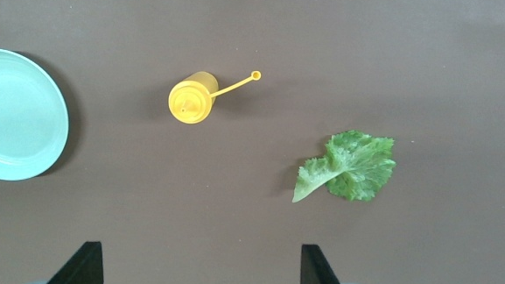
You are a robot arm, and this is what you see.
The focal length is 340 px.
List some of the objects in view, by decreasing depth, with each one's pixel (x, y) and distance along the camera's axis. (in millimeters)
green lettuce leaf: [355, 165]; 508 mm
yellow squeeze bottle: [191, 100]; 357 mm

